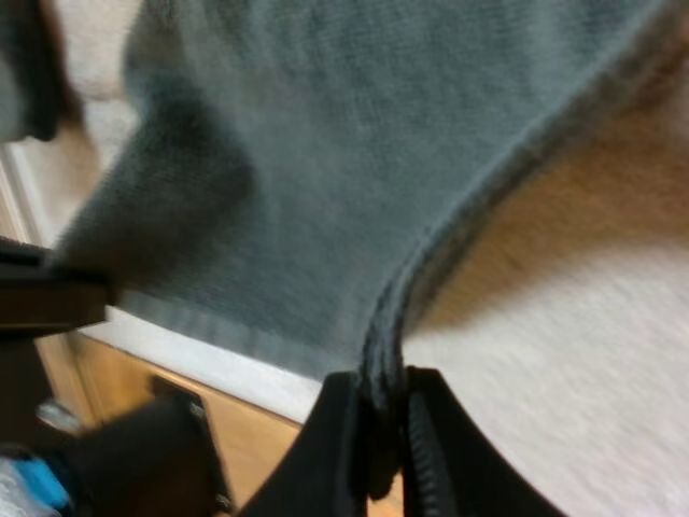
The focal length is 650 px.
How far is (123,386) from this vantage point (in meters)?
0.525

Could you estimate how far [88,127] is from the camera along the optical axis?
16.40 inches

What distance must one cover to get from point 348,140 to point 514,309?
0.298ft

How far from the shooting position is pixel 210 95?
12.17 inches

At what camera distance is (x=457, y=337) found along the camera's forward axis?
0.786 feet

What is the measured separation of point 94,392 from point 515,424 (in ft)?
1.497

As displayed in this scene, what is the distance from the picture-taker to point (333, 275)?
0.291m

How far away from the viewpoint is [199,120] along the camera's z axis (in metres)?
0.320

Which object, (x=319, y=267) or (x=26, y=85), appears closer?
(x=319, y=267)

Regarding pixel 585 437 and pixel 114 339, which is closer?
pixel 585 437

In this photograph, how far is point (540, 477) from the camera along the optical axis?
0.758 feet

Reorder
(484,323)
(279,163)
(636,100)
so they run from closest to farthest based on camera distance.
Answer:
(636,100), (484,323), (279,163)

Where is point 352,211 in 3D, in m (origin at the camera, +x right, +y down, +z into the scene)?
(0.000, -0.023, 0.268)

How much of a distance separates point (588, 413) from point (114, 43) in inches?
11.94

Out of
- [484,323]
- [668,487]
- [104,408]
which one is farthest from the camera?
[104,408]

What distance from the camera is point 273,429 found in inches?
14.42

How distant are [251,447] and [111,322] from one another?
0.572 ft

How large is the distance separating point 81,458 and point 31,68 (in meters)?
0.238

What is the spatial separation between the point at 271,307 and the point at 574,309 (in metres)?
0.166

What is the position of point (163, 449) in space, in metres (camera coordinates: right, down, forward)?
(-0.123, 0.118, 0.431)

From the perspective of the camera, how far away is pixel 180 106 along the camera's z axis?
321 mm

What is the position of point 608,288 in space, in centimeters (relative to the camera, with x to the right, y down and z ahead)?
(7.4, 0.6, 19.0)
